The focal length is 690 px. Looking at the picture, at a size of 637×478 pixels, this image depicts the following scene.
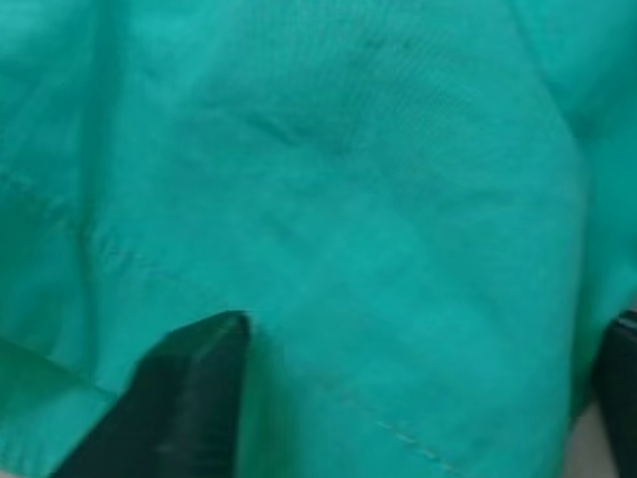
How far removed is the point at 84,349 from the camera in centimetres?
10.1

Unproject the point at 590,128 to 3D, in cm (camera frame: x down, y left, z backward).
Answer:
(-1.4, -3.4, -8.6)

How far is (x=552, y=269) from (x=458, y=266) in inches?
0.45

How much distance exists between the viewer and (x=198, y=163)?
0.327 feet

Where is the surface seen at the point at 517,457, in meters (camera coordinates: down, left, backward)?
(0.026, -0.024, -0.080)

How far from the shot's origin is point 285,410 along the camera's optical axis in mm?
93

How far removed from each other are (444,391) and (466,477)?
0.011 meters

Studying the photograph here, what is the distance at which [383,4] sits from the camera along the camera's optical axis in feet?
0.296

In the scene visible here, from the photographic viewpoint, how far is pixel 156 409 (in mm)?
67

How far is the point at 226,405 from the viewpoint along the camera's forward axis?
8.3cm

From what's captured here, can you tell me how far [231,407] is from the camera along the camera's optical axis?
0.085 meters

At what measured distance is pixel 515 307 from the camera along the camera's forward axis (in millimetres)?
82

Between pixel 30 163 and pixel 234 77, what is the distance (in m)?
0.030

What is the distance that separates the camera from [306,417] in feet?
0.300

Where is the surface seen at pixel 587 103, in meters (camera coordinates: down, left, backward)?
(-0.017, -0.034, -0.086)

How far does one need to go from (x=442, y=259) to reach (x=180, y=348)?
3.4 cm

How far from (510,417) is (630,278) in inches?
0.90

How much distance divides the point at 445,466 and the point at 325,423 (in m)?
0.017
